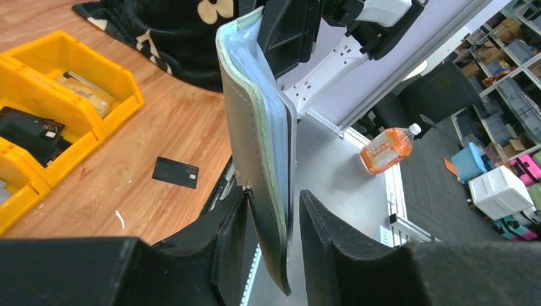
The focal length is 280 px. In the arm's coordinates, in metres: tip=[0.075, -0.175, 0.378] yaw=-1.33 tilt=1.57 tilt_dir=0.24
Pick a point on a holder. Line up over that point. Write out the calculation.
Holder: pixel (255, 127)
Where the gripper would land: below the picture
Gap right in the picture ≈ -0.036 m
Gap up in the picture ≈ -0.017 m, after correcting for the viewing angle (in raw pixels, the point is above the landing spot)
Picture right, in the arm's axes = (cos(yaw), sin(yaw)) = (cos(-1.33), sin(-1.33)) = (0.238, -0.971)
Picture up, in the arm's axes = (-sin(yaw), cos(yaw)) = (0.971, 0.238)
Move = gap right × picture right + gap up × picture up = -0.036 × (0.238, -0.971) + (-0.017) × (0.971, 0.238) = (-0.025, 0.031) m
Target = tip + move = (0.075, -0.175) + (-0.025, 0.031) = (0.050, -0.144) m
Length of the move = √((-0.025)² + 0.031²) = 0.040 m
Already lined up (within 0.02 m)? 0.040 ≥ 0.02, so no
